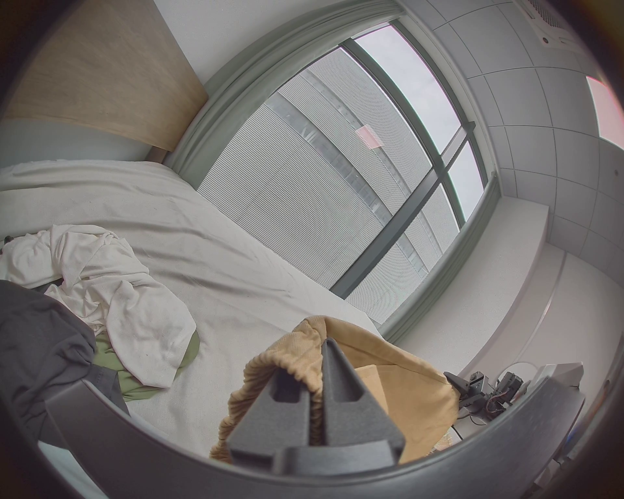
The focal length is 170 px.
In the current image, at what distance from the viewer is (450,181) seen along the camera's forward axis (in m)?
1.378

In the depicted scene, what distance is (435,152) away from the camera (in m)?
1.282

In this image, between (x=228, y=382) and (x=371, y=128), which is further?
(x=371, y=128)

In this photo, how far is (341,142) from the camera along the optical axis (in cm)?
109.3

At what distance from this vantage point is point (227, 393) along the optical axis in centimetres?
20.0

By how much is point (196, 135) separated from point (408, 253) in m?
1.873

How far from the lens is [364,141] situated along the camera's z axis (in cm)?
112.8

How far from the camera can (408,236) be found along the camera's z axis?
140.8cm

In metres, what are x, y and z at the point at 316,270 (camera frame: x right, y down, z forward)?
(0.044, 0.170, 1.385)

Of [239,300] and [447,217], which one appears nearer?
[239,300]

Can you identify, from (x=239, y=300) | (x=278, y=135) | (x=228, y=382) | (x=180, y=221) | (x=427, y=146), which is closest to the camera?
(x=228, y=382)

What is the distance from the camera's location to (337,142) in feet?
3.564

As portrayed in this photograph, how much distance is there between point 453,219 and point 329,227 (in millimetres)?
1507

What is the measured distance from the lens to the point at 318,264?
137.4cm

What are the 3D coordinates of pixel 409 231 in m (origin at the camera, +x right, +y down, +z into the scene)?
(0.895, -0.161, 1.396)

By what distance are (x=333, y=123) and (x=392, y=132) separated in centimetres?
53.7

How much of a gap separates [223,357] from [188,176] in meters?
1.006

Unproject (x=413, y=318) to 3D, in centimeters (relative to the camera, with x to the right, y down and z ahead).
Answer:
(112.9, 75.8, 159.7)

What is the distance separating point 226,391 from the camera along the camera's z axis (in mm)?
199

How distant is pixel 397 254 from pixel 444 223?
71.7 cm

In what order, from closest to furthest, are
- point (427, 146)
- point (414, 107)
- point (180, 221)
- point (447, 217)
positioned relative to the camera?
point (180, 221), point (414, 107), point (427, 146), point (447, 217)

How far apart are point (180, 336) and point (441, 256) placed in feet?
7.224

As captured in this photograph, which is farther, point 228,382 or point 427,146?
point 427,146
